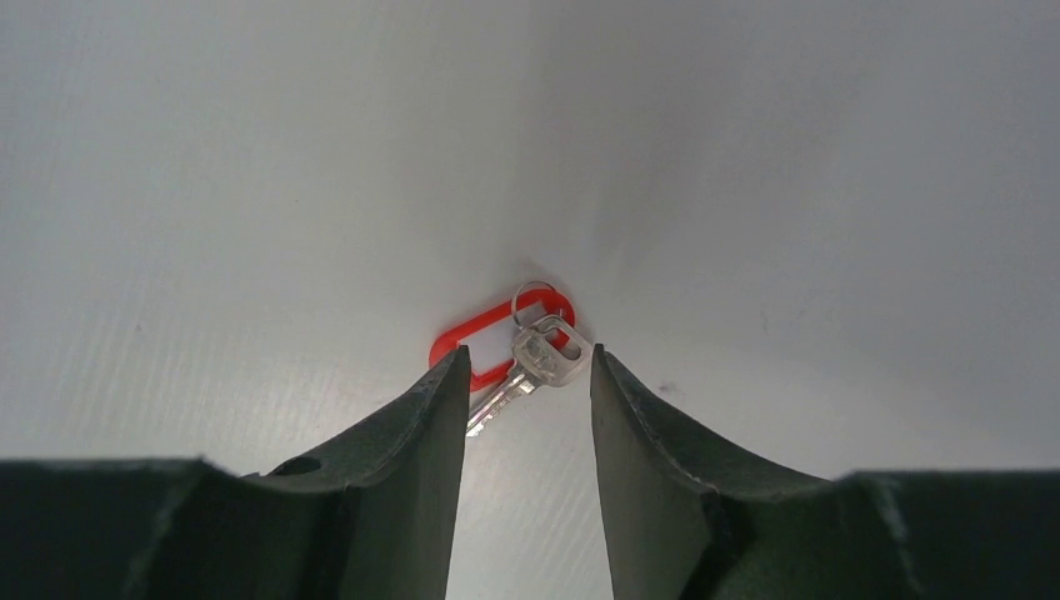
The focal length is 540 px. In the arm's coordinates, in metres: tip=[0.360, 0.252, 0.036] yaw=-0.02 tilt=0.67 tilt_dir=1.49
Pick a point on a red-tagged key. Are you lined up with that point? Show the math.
Red-tagged key: at (543, 299)
Going straight down, the gripper lands at: (525, 337)
Error right in the picture ≈ 0.005 m
Error up in the picture ≈ 0.012 m
Picture right, in the arm's axes = (cos(yaw), sin(yaw)) = (cos(-0.02), sin(-0.02)) = (1.000, -0.020)
Picture up, in the arm's axes = (-sin(yaw), cos(yaw)) = (0.020, 1.000)
Move = error right × picture right + error up × picture up = 0.005 × (1.000, -0.020) + 0.012 × (0.020, 1.000) = (0.005, 0.012) m
Goal = tip + move = (0.360, 0.252) + (0.005, 0.012) = (0.365, 0.264) m
Length of the move = √(0.005² + 0.012²) = 0.013 m
Lined up (within 0.02 m)? 0.013 < 0.02, so yes
